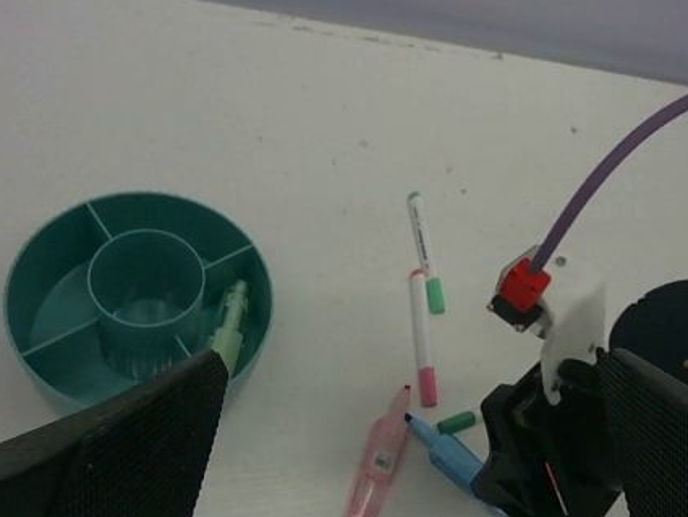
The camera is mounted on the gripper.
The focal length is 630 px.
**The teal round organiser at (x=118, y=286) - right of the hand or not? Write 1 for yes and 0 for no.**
0

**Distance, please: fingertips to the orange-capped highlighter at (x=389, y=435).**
approx. 34.4 cm

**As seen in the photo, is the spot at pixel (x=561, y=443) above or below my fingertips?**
below

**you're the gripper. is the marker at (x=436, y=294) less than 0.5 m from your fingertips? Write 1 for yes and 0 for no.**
1

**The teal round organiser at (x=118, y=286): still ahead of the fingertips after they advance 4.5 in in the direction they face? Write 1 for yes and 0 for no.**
1

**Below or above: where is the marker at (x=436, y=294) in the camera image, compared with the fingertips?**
above

